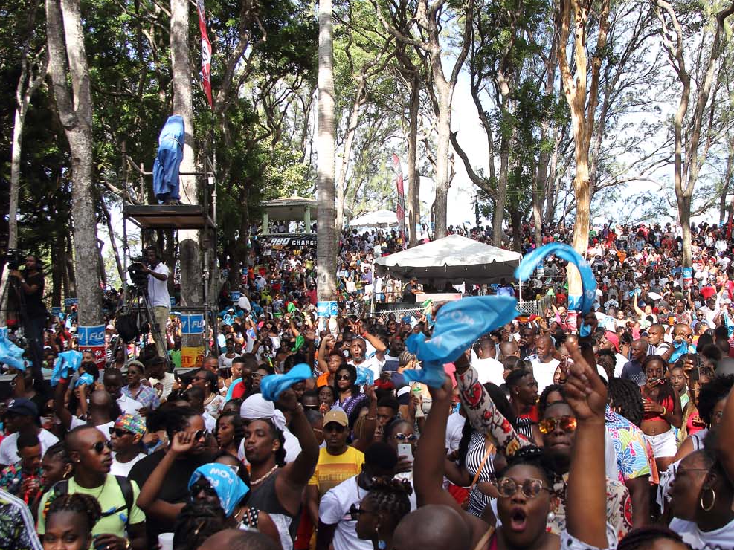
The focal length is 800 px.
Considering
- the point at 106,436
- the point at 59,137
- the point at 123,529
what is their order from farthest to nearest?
the point at 59,137 → the point at 106,436 → the point at 123,529

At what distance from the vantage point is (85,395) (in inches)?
369

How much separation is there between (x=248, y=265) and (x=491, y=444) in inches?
1109

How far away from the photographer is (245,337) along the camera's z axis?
58.1 feet

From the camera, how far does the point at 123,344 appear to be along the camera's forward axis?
50.8ft

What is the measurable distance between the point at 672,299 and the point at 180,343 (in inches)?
542

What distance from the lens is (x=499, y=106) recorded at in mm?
27431

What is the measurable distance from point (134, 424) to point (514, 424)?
9.24 ft

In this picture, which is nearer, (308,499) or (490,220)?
(308,499)

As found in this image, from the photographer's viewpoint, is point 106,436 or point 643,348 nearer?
point 106,436

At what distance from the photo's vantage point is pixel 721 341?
9.85 meters

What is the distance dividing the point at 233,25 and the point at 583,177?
447 inches

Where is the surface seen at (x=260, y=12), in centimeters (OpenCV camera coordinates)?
(-313, -780, 2453)

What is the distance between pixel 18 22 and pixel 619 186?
31.9 metres

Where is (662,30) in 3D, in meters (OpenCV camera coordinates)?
(9.16, -7.57, 24.78)

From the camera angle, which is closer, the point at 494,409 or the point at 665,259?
the point at 494,409

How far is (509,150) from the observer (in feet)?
88.2

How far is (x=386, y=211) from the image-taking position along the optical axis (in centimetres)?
4907

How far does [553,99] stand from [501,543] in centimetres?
2525

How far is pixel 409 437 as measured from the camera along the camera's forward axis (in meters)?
5.85

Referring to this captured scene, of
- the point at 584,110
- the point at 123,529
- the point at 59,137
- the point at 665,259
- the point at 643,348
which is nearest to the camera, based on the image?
the point at 123,529

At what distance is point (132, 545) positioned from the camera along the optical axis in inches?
177

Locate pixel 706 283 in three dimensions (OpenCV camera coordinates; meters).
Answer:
(10.50, 0.26, 24.38)
